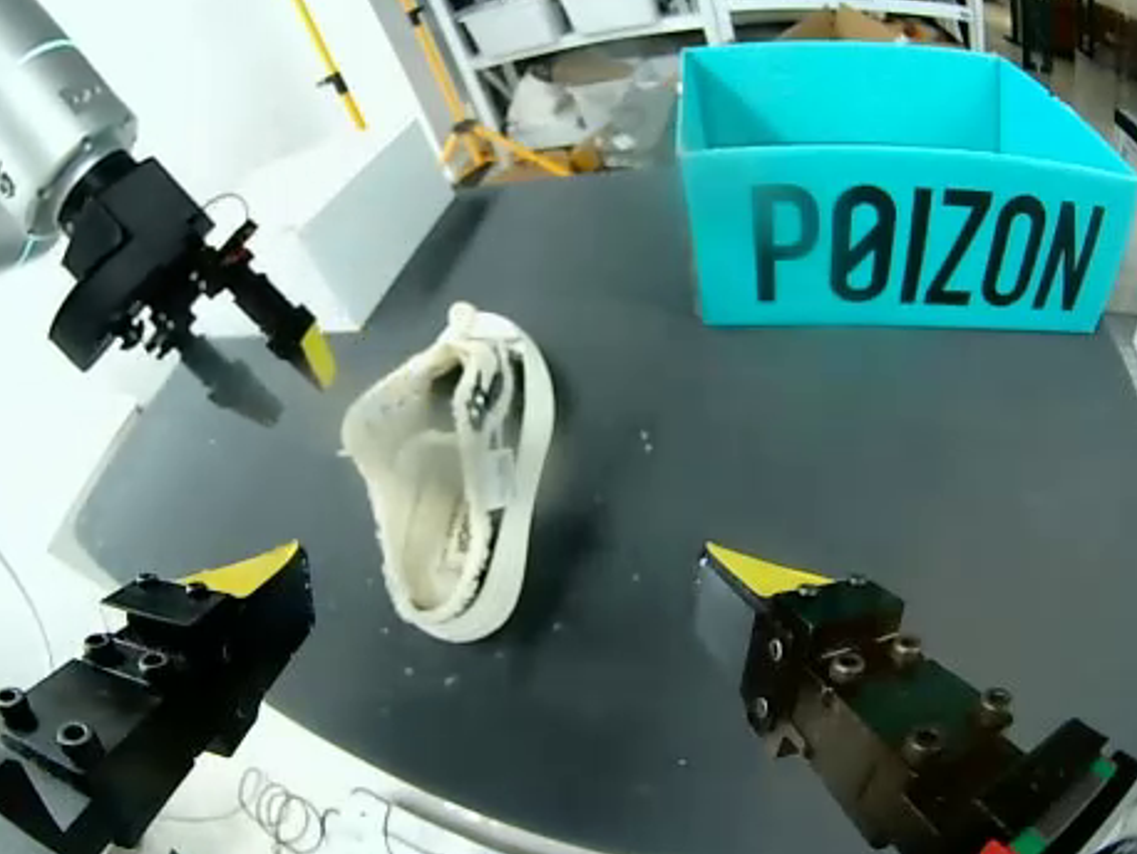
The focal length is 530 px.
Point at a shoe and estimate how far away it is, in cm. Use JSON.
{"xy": [450, 467], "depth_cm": 33.7}
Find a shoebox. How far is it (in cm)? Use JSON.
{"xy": [914, 242], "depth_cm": 27.8}
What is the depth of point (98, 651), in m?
0.055
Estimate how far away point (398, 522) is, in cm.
32.1
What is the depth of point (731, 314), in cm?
39.2
